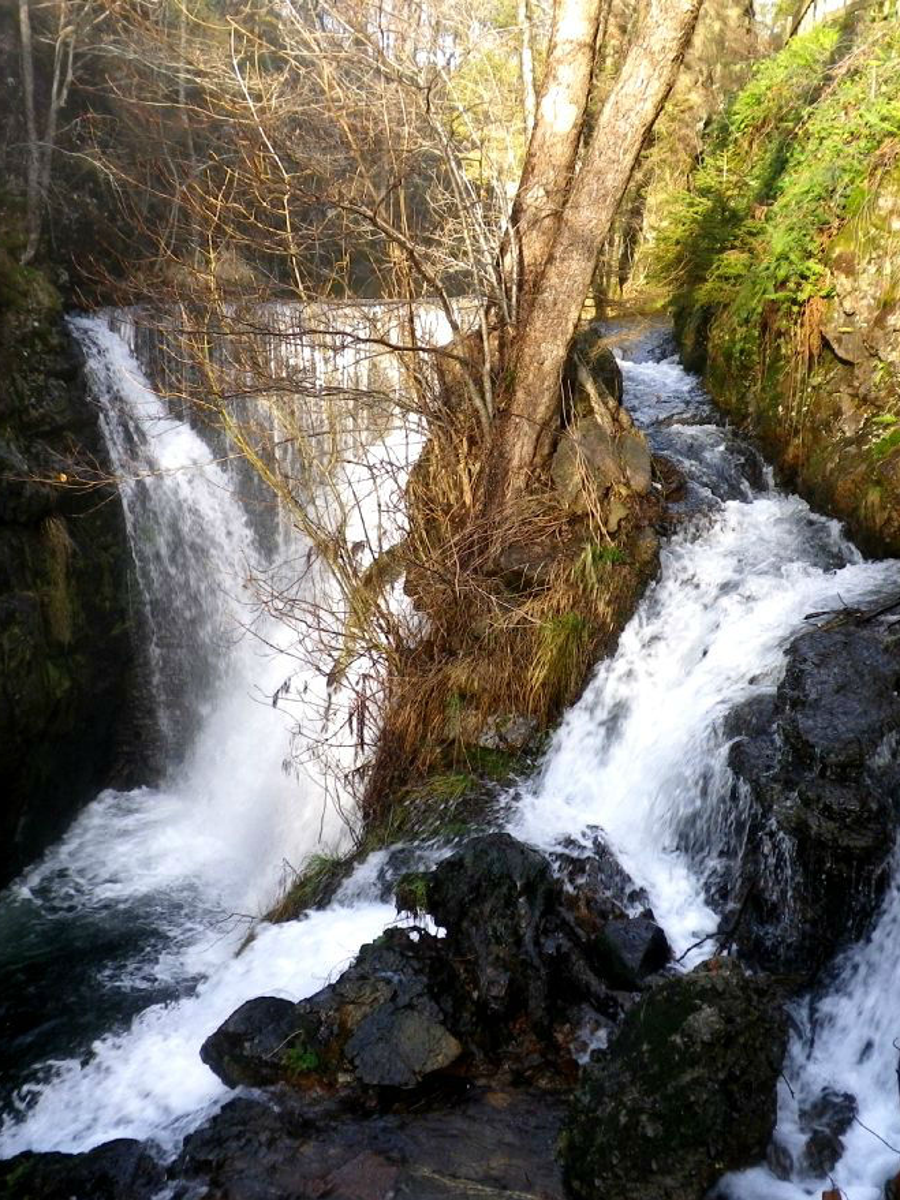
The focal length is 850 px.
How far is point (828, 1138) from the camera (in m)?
3.706
